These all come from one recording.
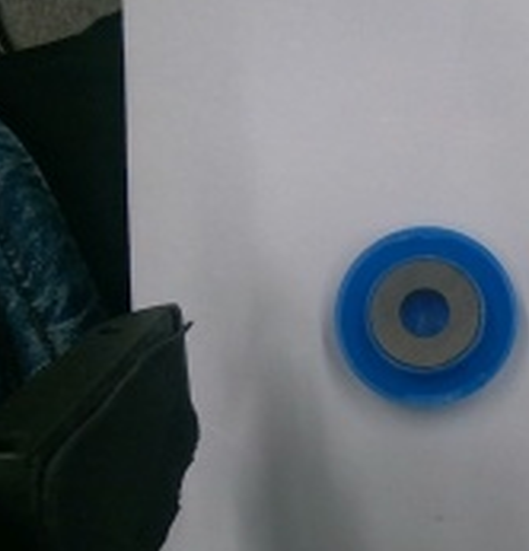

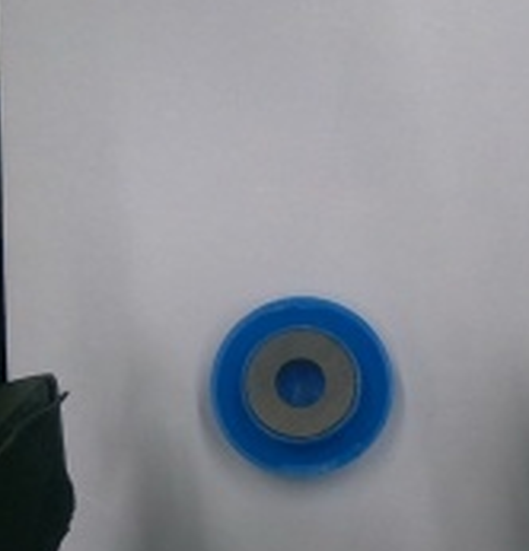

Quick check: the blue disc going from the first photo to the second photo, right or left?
Left.

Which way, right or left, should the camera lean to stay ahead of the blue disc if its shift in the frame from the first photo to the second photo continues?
Left.

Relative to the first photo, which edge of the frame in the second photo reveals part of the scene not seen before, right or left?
Right.

